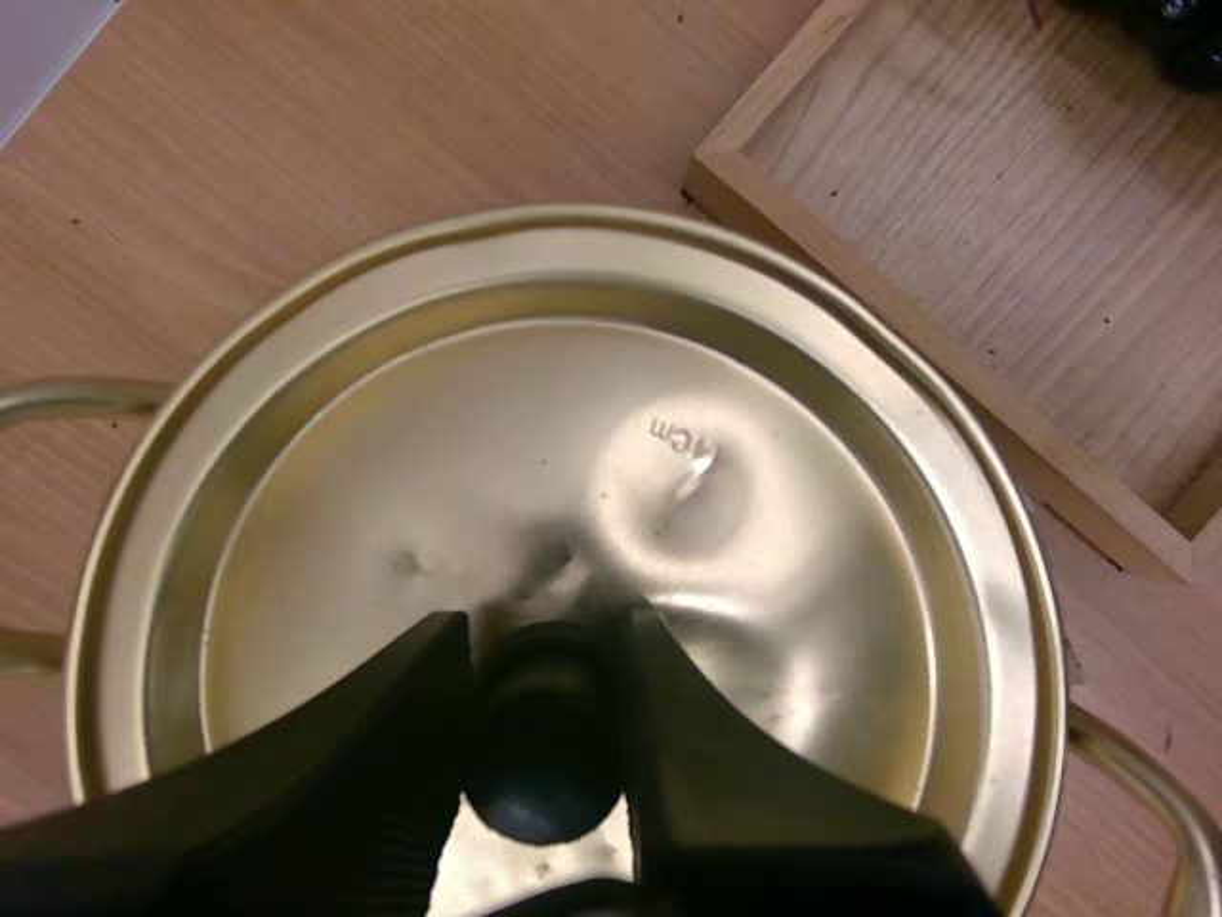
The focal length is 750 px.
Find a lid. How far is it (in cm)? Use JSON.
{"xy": [493, 400], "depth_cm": 12.7}
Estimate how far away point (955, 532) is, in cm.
12.9
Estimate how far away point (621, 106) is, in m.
0.20
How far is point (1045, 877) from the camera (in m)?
0.20
